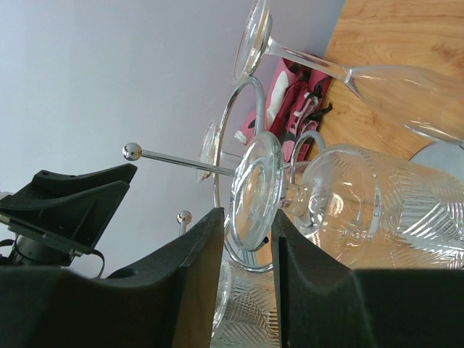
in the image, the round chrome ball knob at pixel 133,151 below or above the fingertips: Above.
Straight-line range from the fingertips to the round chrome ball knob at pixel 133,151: 122 mm.
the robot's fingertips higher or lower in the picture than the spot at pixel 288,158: Lower.
